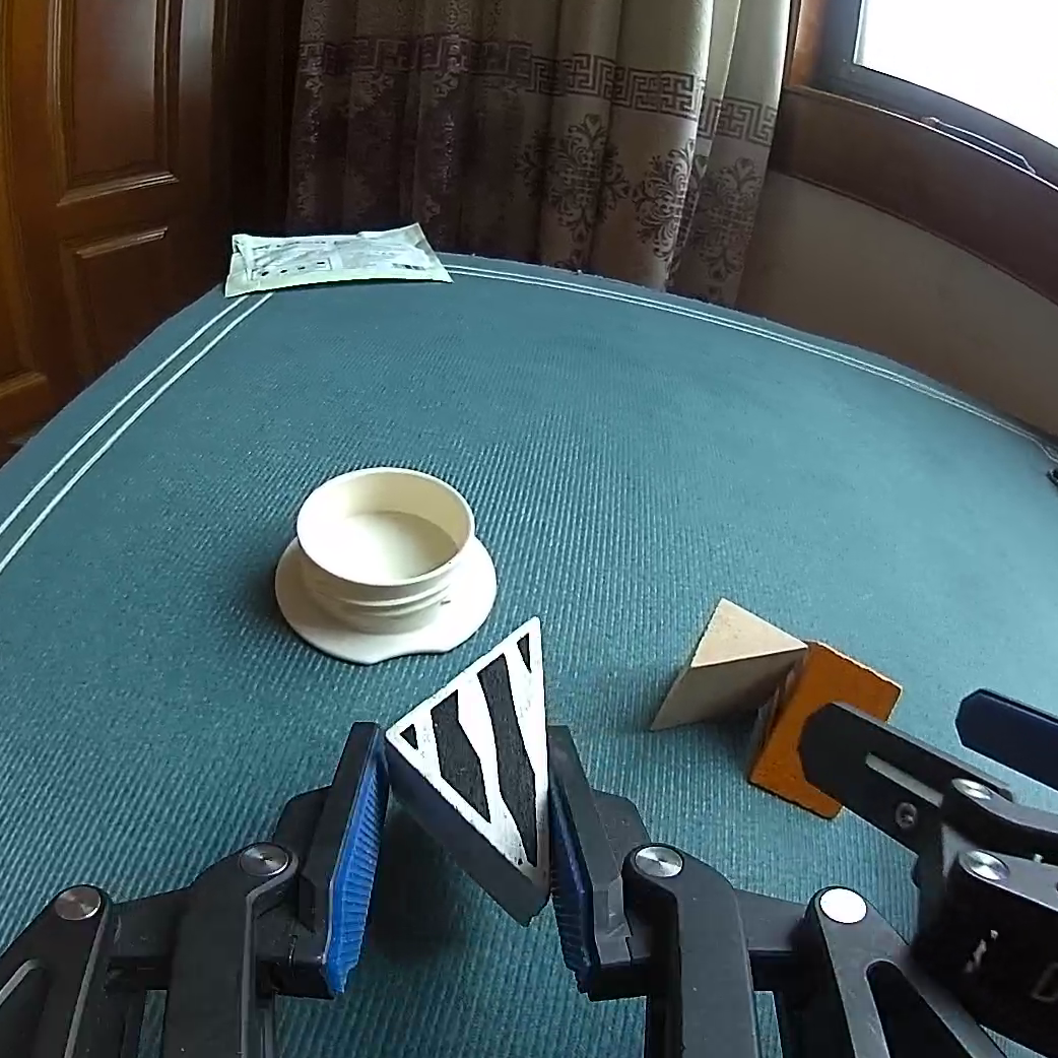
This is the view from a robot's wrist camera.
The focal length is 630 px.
Please work out how wide the cream flanged cup at pixel column 384, row 538 is. Answer in centimeters. 4.5
Find the distance between the wooden block at pixel column 468, row 753 and the orange block at pixel column 830, row 676. Answer in centimeters. 10.1
What's the range from the camera to the cream flanged cup at pixel column 384, row 538, in centimeters? 18.0
Camera-wise, the wooden block at pixel column 468, row 753 or the orange block at pixel column 830, row 676, which is closer? wooden block
